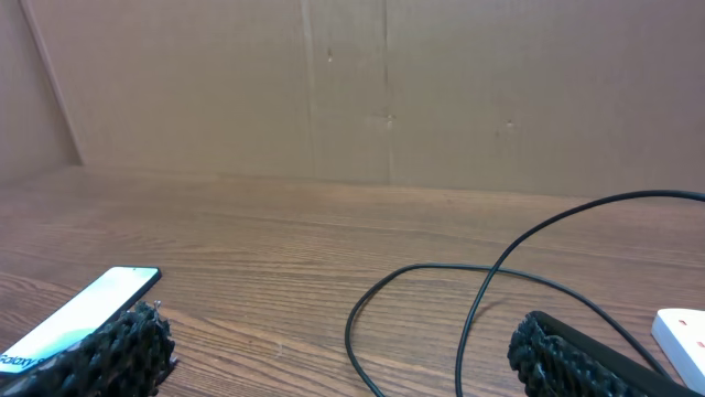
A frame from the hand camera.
If I poke the left side of the phone at (114, 292), as seen in the image, does it move closer to the white plug block at (679, 323)?
(A) no
(B) yes
B
Scanning this image left to right, as in English, would you reach the white plug block at (679, 323) after or before the centre?
(A) before
(B) after
B
